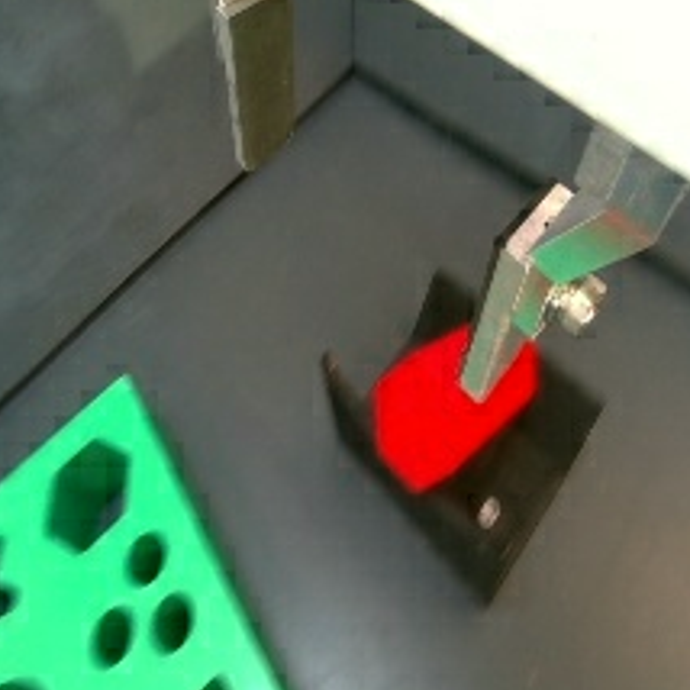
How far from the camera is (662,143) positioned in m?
0.067

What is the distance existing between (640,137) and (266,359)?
32.3 cm

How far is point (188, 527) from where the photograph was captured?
0.273 meters

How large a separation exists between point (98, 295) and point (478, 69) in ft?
1.139

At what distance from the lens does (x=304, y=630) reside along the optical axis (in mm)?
291

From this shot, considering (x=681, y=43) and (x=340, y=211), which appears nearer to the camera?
(x=681, y=43)

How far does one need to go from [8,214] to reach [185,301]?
0.141 metres

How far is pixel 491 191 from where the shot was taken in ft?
1.373

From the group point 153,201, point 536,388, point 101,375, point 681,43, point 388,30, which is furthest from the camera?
point 388,30

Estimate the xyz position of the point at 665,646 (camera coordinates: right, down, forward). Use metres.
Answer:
(0.167, 0.118, 0.267)

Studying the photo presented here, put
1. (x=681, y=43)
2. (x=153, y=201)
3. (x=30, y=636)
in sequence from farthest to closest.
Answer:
1. (x=153, y=201)
2. (x=30, y=636)
3. (x=681, y=43)

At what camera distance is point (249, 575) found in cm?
30.8

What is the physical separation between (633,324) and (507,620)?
0.588ft

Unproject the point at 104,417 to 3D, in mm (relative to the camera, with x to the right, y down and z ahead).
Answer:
(-150, 34, 310)

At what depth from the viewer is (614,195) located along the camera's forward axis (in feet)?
0.298

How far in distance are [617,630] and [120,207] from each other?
0.411m

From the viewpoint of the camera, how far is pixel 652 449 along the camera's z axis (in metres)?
0.312

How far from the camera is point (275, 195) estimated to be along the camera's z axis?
44.7 centimetres

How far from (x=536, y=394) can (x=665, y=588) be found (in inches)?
4.00

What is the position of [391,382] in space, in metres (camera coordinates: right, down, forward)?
(0.023, 0.014, 0.249)

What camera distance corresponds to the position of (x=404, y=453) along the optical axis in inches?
9.90

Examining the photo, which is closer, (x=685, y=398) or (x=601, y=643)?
(x=601, y=643)
